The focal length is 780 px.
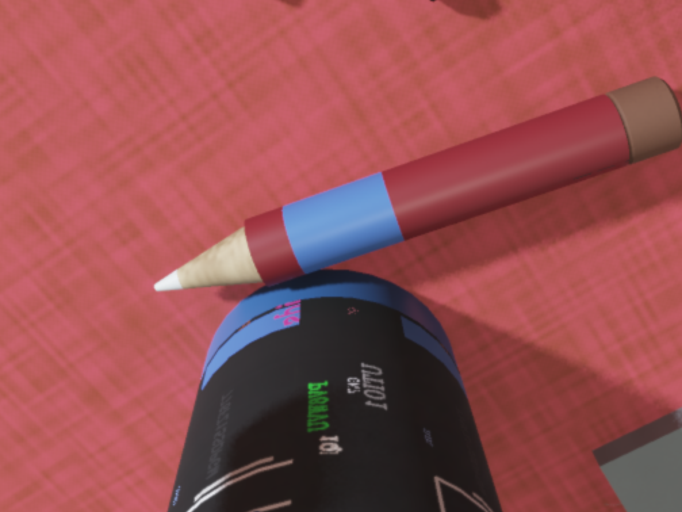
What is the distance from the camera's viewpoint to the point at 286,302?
176mm

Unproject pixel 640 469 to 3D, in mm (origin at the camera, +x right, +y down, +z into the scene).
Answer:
(79, 56, 208)

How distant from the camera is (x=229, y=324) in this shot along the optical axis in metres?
0.186

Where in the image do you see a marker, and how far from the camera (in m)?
(444, 188), 0.165 m

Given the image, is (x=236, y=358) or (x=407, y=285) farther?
(x=407, y=285)

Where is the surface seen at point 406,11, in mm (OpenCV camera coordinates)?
(14, -52, 166)

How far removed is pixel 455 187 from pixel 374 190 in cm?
1.7

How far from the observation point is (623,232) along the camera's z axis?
0.187m

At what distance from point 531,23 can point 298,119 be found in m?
0.054

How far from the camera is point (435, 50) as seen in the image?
0.169 metres

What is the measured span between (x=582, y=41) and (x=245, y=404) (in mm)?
104

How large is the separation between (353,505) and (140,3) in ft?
0.366

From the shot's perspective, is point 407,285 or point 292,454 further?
point 407,285

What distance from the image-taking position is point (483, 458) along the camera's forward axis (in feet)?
0.496

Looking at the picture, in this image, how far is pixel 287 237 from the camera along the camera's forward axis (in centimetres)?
16.9

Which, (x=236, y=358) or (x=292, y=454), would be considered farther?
(x=236, y=358)

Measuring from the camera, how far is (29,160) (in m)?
0.176

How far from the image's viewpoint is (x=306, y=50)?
168 mm
